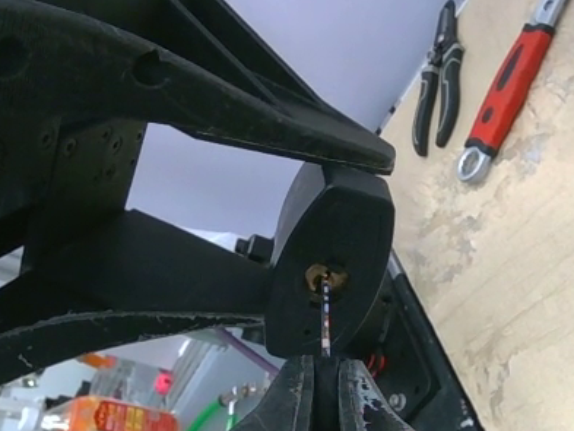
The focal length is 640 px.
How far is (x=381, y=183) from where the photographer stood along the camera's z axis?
0.173 meters

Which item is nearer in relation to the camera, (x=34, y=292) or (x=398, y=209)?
(x=34, y=292)

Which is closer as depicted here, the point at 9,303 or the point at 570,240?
the point at 9,303

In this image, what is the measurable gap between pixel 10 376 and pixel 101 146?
2.74 inches

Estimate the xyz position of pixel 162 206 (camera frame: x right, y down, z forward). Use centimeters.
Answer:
(-14.8, -0.9, 78.2)

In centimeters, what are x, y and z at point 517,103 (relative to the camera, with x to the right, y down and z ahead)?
(18.0, -8.7, 48.9)

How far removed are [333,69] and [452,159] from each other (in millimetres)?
227

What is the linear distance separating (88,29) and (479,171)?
1.359ft

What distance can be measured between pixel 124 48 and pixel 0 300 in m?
0.076

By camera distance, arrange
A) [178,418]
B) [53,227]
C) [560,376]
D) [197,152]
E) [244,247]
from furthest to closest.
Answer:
[178,418], [197,152], [244,247], [560,376], [53,227]

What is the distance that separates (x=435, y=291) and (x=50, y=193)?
379 millimetres

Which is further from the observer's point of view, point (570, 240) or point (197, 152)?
point (197, 152)

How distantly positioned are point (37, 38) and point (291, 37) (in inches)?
23.56

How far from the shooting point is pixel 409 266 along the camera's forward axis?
551 mm

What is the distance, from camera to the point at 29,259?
0.189 metres

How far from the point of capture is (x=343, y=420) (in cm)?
9.9

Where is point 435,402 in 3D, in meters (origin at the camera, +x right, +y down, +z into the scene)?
(0.109, 0.137, 0.449)

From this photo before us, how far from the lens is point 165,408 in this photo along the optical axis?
1002mm

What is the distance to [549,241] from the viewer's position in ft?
1.352

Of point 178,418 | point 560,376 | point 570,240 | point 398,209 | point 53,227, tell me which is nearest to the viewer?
point 53,227

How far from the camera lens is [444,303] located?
0.490 metres

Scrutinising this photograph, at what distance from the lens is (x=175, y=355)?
116.7 centimetres

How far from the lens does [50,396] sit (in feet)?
5.343
